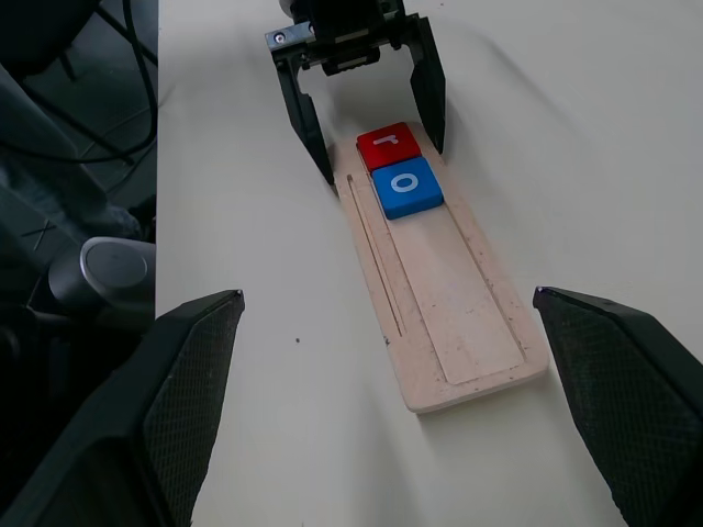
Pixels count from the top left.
A string stretched from the point at (592, 378) to the point at (175, 411) would measure 73 mm.
Looking at the point at (642, 395) and the point at (136, 304), the one further back is the point at (136, 304).
Judging by eye, the point at (468, 166) is 240 mm from the camera.
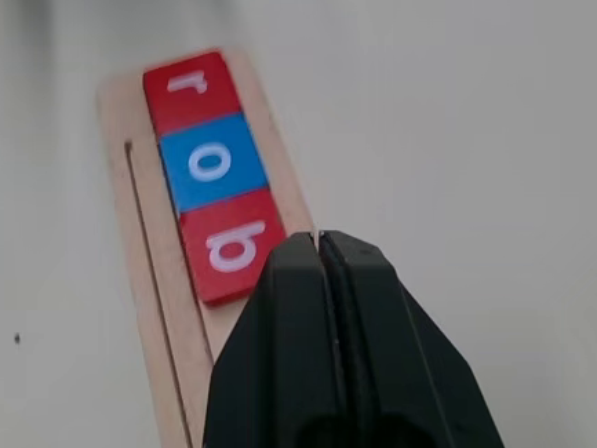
A string stretched from the point at (135, 324) to the point at (164, 392) would measure 25 mm.
Looking at the point at (135, 324) and the point at (470, 396), the one further back is the point at (135, 324).
Judging by eye, the point at (162, 270) is 161 mm from the camera.
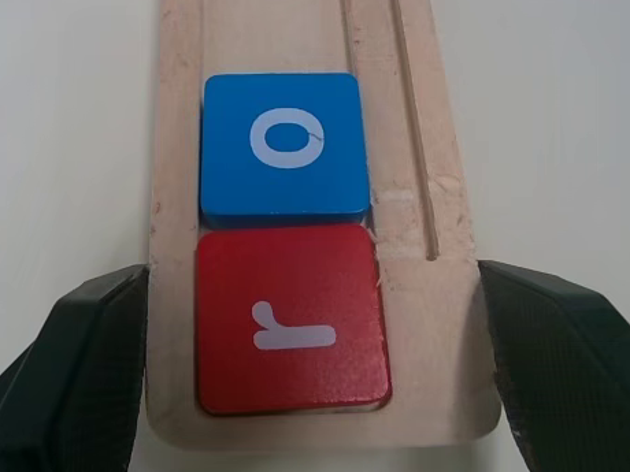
A string stretched from the point at (559, 345) to the point at (562, 301) would measure 6 mm.
Looking at the point at (415, 428) and the point at (423, 107), the one further back is the point at (423, 107).
Judging by eye, the point at (454, 409) is 93 mm from the camera.
